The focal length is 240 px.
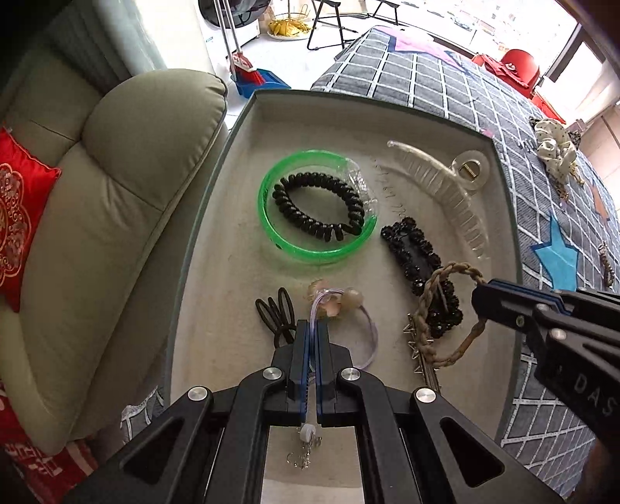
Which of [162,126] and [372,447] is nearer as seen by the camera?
[372,447]

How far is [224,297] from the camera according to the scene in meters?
0.14

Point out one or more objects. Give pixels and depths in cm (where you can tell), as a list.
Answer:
- shallow beige tray [240,163]: 16.1 cm
- black loop clip [276,310]: 14.2 cm
- cream sofa [116,202]: 26.3 cm
- lilac hair tie [369,330]
- grey checked bedcover [457,89]: 21.8 cm
- green bangle [310,252]

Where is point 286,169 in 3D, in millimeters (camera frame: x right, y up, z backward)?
(-18, 65, -153)

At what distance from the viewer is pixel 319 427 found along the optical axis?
125mm

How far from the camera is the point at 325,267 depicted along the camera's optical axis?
0.15m

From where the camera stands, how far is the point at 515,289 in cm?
8.7

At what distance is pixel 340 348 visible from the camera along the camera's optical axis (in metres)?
0.10

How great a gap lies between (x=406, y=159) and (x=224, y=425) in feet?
0.62

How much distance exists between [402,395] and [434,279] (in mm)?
79

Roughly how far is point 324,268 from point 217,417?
107 millimetres

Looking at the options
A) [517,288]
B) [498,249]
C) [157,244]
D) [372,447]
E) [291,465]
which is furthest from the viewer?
[157,244]

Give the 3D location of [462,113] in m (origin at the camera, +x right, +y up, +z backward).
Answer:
(0.179, 0.181, -0.201)

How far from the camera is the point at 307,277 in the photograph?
148mm

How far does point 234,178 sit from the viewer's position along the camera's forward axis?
15.6 centimetres

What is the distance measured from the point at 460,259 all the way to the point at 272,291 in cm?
13.5

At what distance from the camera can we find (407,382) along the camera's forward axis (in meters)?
0.13

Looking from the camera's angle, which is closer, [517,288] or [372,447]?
[372,447]
